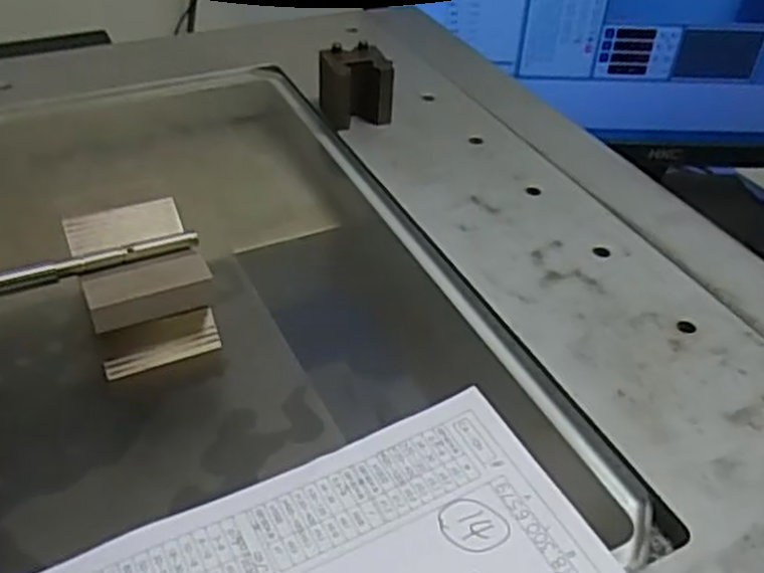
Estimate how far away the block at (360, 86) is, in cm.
39.7
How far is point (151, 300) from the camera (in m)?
0.24
